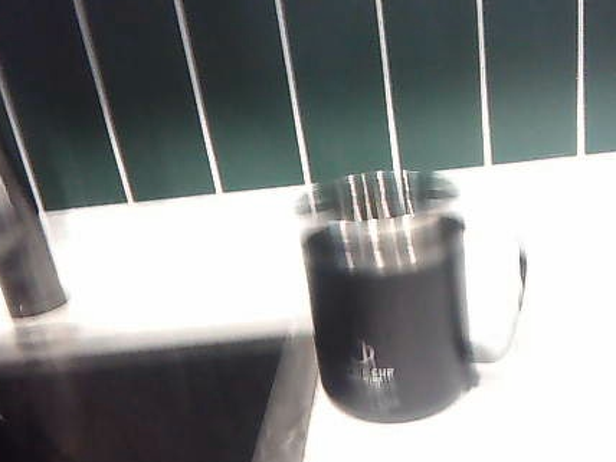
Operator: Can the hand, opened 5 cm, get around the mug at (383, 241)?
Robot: no
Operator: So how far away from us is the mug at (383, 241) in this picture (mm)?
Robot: 288 mm
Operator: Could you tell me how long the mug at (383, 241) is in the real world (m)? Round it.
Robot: 0.13 m
